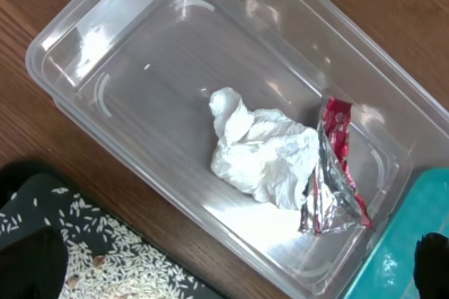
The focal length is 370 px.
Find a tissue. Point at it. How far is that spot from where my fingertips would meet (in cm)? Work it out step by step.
Where the fingertips would meet: at (238, 248), depth ~ 9.5 cm
Tissue: at (267, 146), depth ~ 31.6 cm
Ahead = object depth - fingertip depth = 31.6 - 9.5 = 22.1 cm
Right of the fingertips ~ 2.3 cm
Down from the fingertips ~ -1.0 cm
Distance = sqrt(ahead**2 + right**2 + down**2) = sqrt(22.1**2 + 2.3**2 + (-1.0)**2) = 22.2 cm
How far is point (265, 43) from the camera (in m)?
0.37
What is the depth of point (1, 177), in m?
0.30
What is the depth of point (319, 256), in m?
0.35
